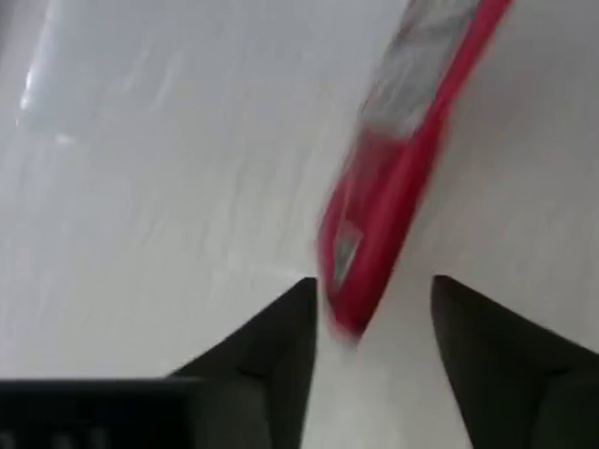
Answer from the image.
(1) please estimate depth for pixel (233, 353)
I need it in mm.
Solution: The estimated depth of pixel (233, 353) from the camera is 66 millimeters.
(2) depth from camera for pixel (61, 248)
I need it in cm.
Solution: Relative to the camera, pixel (61, 248) sits at a depth of 23.9 centimeters.
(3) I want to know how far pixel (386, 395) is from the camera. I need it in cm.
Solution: Pixel (386, 395) sits 18.0 centimeters from the camera.
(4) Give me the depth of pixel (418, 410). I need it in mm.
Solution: The estimated depth of pixel (418, 410) from the camera is 175 millimeters.
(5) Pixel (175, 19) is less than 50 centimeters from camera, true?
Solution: yes
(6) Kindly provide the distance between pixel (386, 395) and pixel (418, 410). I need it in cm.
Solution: The 3D distance between pixel (386, 395) and pixel (418, 410) comes to 1.6 centimeters.
